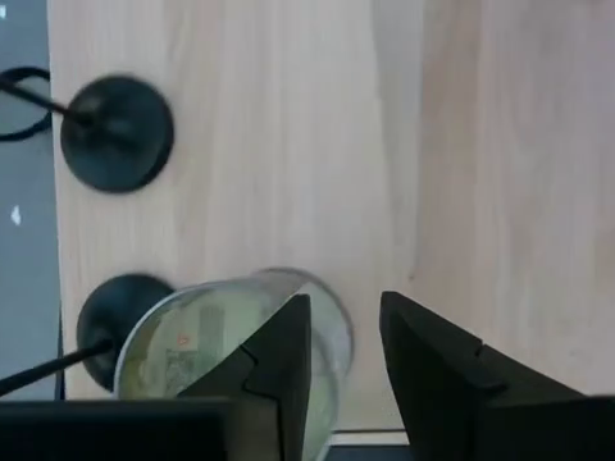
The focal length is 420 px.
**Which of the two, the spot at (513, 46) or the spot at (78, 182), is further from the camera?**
the spot at (513, 46)

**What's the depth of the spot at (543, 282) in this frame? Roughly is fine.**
approx. 33 centimeters

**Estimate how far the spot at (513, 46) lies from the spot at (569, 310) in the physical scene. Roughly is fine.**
approx. 22 centimeters

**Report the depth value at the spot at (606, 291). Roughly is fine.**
approx. 33 centimeters

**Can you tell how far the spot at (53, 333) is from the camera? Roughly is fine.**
approx. 132 centimeters

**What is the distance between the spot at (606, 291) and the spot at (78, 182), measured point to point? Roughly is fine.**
approx. 39 centimeters

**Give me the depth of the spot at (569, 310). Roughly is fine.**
approx. 33 centimeters

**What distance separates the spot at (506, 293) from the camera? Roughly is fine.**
approx. 34 centimeters

